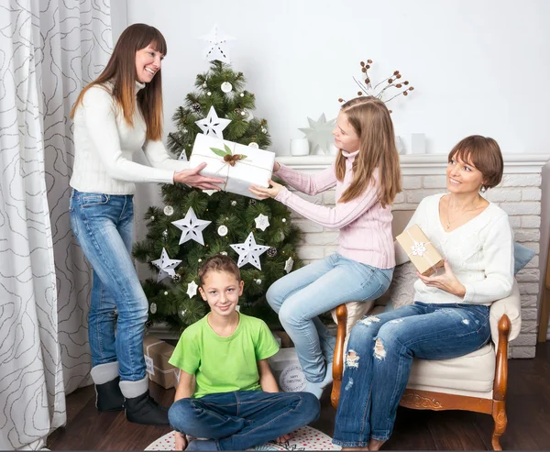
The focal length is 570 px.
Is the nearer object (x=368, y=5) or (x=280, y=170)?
(x=280, y=170)

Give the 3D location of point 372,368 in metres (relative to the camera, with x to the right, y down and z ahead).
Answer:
(0.35, 0.51, 2.05)

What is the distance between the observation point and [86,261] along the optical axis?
274cm

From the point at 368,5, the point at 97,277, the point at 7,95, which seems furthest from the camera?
the point at 368,5

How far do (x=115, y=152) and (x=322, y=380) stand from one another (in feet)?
4.11

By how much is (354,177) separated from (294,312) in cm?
59

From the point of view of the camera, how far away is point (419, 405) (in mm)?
2184

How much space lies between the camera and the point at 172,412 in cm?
203

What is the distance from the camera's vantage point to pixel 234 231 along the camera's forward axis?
2.78 metres

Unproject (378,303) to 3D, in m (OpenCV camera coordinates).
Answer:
(0.49, 0.37, 2.71)

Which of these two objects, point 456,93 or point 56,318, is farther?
point 456,93

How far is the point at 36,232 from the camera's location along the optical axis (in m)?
2.21

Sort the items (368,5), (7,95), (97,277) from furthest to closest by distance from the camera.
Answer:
1. (368,5)
2. (97,277)
3. (7,95)

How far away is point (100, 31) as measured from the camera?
2.75m

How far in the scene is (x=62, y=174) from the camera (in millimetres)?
2543

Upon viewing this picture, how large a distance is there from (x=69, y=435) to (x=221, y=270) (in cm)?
92

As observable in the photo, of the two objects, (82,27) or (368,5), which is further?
(368,5)

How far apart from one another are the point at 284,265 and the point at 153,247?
2.18ft

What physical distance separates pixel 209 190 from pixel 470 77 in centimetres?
170

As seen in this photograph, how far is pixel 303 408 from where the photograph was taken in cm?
212

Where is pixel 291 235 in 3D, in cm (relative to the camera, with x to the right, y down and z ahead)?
(9, 5, 304)

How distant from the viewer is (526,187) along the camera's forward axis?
3.12 m

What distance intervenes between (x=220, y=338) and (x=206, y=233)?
30.7 inches
